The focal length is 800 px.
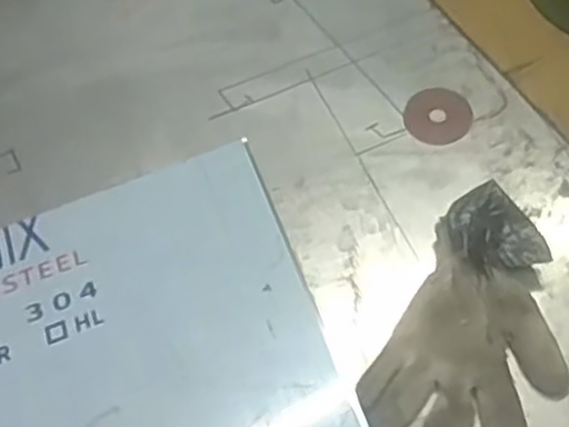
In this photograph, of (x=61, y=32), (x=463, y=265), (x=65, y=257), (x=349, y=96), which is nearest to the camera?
(x=463, y=265)

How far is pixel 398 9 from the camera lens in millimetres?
800

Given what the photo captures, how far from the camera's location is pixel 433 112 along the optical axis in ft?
2.437

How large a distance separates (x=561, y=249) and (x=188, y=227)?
1.031 ft

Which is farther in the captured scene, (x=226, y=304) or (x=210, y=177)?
(x=210, y=177)

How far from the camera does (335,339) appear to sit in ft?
2.129

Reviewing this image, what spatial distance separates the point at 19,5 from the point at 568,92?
0.562 meters

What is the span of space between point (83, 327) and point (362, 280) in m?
0.224

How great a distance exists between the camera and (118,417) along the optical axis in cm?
60.7

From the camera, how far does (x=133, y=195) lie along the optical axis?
72.0 cm

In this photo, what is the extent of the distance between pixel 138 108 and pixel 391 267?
0.974ft

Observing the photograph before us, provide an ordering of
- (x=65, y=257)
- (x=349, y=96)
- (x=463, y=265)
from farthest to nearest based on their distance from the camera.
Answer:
(x=349, y=96) → (x=65, y=257) → (x=463, y=265)

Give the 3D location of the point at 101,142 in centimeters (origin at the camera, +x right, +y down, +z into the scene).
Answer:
(-16.8, -6.6, 77.2)

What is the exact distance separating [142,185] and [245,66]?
16.7cm

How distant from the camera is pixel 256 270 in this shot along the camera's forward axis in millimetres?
650

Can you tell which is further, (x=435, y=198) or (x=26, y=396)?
(x=435, y=198)

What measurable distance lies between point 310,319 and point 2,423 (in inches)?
9.31

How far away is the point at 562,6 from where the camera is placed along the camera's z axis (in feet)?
2.569

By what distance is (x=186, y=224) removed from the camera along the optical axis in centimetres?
68.9

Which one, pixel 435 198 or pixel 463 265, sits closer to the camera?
pixel 463 265

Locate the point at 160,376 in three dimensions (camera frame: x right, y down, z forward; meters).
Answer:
(-0.092, 0.122, 0.621)

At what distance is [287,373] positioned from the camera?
0.606 meters

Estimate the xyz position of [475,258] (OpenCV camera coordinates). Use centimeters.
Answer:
(15.2, 3.6, 62.9)
